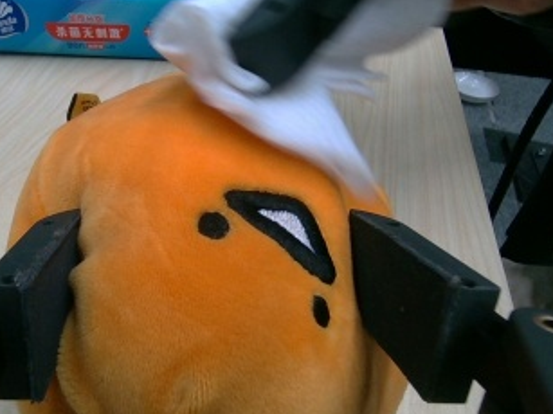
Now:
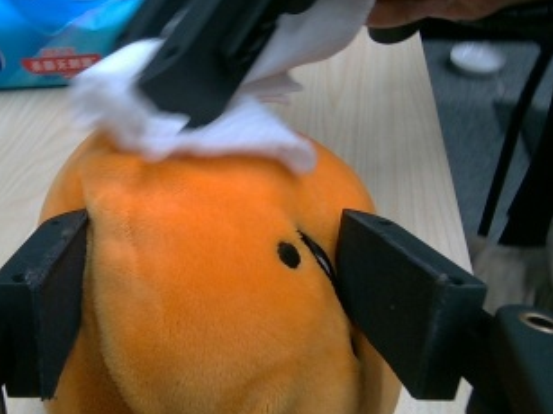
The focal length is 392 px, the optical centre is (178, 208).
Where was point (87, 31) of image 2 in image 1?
out of view
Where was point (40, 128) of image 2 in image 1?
[61, 96]
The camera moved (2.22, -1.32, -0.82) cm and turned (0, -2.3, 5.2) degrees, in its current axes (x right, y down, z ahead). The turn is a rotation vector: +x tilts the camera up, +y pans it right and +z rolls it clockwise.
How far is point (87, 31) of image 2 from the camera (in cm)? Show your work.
Same point in image 1: out of view, so can't triangulate
Depth: about 27.3 cm
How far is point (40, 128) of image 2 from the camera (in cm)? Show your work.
Same point in image 1: (61, 96)
Lens distortion: small
Without the rotation = (61, 96) rotated by (0, 2.3, -5.2) degrees = (68, 108)
Shift in x = 68 - 40 = 28 px
Pixels from centre = 68 - 178 = -110 px
Depth = (focal length * move right - pixels from centre * move ahead) / shift = (392 * 2.22 - (-110) * (-0.82)) / 28 = (870.24 - 90.2) / 28 = 780.04 / 28 = 27.9 cm
